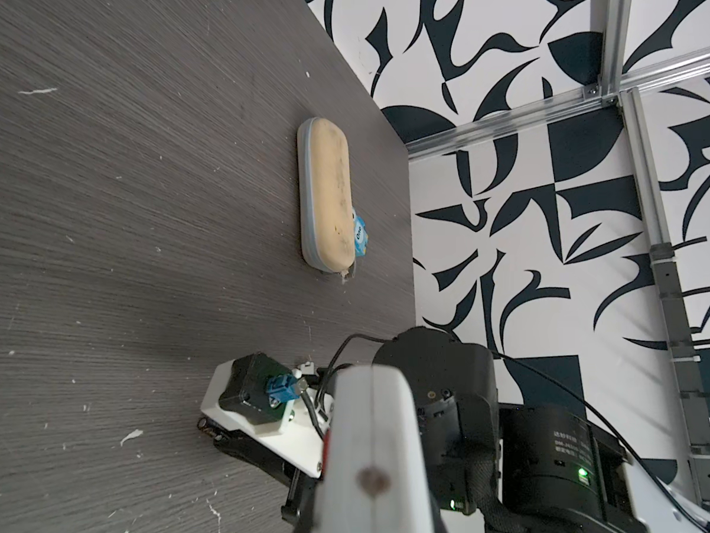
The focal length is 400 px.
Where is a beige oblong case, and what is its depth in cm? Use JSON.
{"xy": [322, 143], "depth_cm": 48.0}
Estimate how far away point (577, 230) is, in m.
0.777
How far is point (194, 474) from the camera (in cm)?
31.2
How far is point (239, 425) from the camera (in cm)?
23.3
